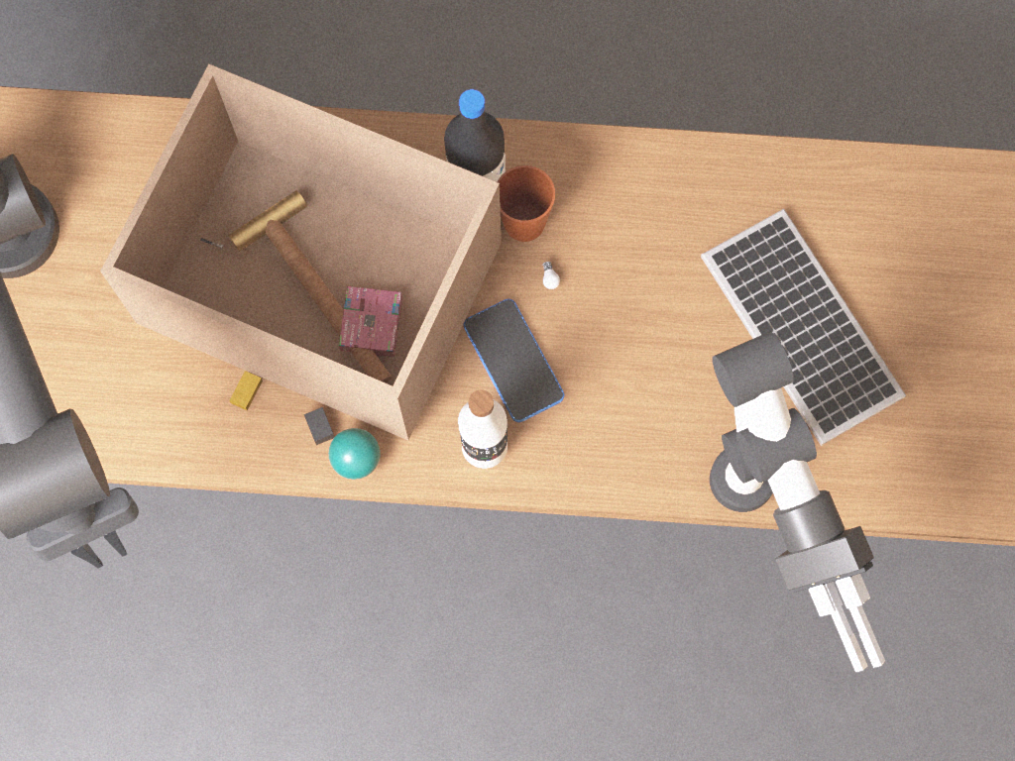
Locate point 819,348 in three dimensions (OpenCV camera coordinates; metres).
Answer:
(0.411, -0.042, 2.454)

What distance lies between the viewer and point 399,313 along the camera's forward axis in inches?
97.43

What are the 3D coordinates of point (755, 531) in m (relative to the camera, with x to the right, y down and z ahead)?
(0.423, 0.258, 3.172)

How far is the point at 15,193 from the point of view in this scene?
2374 mm

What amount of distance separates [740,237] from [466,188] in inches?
15.84

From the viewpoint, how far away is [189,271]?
2.50m

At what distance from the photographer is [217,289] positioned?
8.181 feet

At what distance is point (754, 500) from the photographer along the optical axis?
2380 millimetres

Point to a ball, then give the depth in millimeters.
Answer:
[354,453], 2369 millimeters

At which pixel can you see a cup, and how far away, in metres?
(525, 201), 2.514 metres

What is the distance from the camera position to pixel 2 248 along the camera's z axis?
2464 millimetres

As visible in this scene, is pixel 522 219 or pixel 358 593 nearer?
pixel 522 219

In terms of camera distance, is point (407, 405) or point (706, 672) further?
point (706, 672)

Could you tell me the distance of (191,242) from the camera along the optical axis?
2.51 m

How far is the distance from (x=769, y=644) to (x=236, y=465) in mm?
1102

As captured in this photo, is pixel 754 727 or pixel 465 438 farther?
pixel 754 727

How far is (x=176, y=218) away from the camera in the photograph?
2.43 metres

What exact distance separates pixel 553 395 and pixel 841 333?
0.39 meters

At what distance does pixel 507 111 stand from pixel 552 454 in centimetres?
111.0
